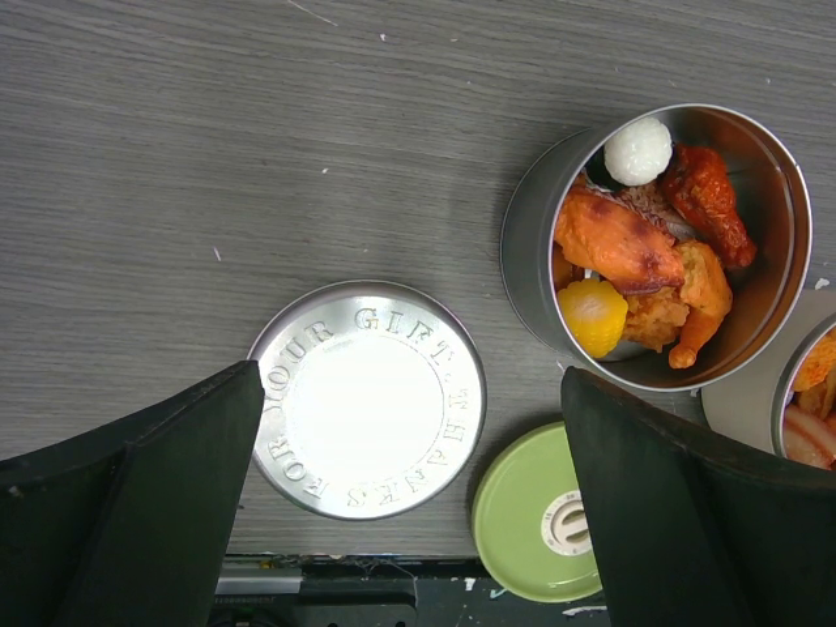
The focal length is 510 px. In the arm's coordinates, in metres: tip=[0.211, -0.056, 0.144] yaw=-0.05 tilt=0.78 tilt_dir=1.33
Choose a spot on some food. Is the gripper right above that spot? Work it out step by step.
Food: pixel (593, 307)
Spot straight below the gripper: (371, 320)
Offset right in the picture ≈ 0.108 m
Offset up in the picture ≈ 0.009 m
Picture right, in the arm's axes = (cos(yaw), sin(yaw)) = (cos(-0.05), sin(-0.05)) = (0.999, -0.050)
Picture up, in the arm's axes = (-sin(yaw), cos(yaw)) = (0.050, 0.999)
Move = offset right * picture right + offset up * picture up = 0.108 * (0.999, -0.050) + 0.009 * (0.050, 0.999) = (0.108, 0.004) m
New position = tip + move = (0.211, -0.056) + (0.108, 0.004) = (0.319, -0.052) m
Distance to move = sqrt(0.108^2 + 0.004^2) = 0.108 m
Lined up (within 0.02 m)? 0.108 >= 0.02, so no
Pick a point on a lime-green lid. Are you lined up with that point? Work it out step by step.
Lime-green lid: pixel (529, 521)
Spot straight below the gripper: (371, 320)
Offset right in the picture ≈ 0.094 m
Offset up in the picture ≈ -0.121 m
Picture right, in the arm's axes = (cos(yaw), sin(yaw)) = (cos(-0.05), sin(-0.05)) = (0.999, -0.050)
Picture up, in the arm's axes = (-sin(yaw), cos(yaw)) = (0.050, 0.999)
Move = offset right * picture right + offset up * picture up = 0.094 * (0.999, -0.050) + (-0.121) * (0.050, 0.999) = (0.088, -0.126) m
New position = tip + move = (0.211, -0.056) + (0.088, -0.126) = (0.299, -0.182) m
Distance to move = sqrt(0.088^2 + (-0.126)^2) = 0.154 m
Lined up (within 0.02 m)? 0.154 >= 0.02, so no
